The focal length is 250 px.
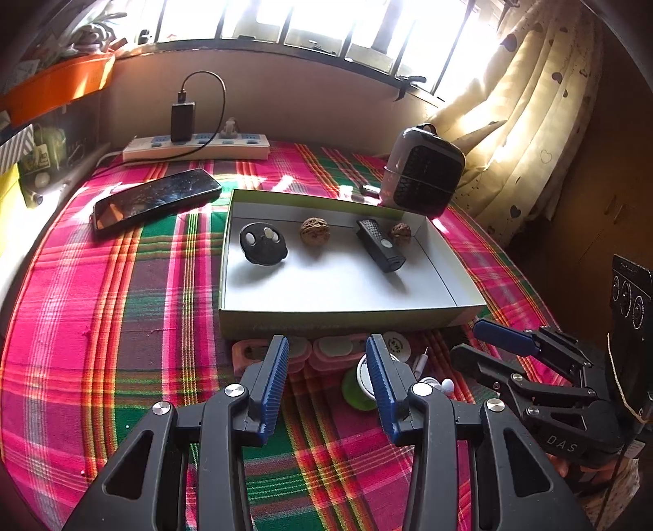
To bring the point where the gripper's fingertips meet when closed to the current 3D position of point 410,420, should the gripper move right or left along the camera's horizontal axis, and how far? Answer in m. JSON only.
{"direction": "right", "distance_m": 0.027}

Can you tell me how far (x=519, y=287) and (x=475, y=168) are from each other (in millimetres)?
411

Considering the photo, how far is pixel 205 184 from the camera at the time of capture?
26.5cm

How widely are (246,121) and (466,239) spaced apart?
50.4cm

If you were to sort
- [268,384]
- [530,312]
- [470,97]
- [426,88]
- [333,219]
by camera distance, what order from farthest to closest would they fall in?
[426,88] > [470,97] > [530,312] > [333,219] > [268,384]

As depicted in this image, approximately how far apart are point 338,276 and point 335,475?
0.17 m

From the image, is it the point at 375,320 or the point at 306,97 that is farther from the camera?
the point at 306,97

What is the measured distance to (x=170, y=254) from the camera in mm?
195

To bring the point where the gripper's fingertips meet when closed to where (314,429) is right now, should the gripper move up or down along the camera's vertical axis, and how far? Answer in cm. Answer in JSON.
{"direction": "down", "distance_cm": 6.0}

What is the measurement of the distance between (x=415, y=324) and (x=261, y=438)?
0.17 m

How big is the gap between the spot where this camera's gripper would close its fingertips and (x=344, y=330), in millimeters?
47

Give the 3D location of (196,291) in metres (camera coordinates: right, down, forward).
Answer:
(-0.103, 0.011, 0.180)

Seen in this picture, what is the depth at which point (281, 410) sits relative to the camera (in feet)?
0.46

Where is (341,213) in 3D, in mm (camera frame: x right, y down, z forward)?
(17, -72, 276)

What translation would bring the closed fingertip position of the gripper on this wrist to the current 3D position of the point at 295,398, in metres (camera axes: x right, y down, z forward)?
(-0.020, 0.043, 0.017)

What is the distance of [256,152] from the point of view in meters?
0.36

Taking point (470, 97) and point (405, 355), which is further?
point (470, 97)

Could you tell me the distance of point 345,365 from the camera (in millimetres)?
165

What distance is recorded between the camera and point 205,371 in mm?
142

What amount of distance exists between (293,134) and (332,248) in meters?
0.39

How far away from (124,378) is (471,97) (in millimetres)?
781

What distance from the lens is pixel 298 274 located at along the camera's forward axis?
0.22 metres

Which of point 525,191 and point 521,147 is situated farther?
point 525,191

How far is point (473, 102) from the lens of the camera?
438 mm

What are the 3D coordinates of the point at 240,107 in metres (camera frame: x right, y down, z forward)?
(-0.183, -0.359, 0.421)

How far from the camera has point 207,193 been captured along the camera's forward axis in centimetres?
25.6

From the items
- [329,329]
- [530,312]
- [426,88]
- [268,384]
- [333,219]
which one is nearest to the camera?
[268,384]
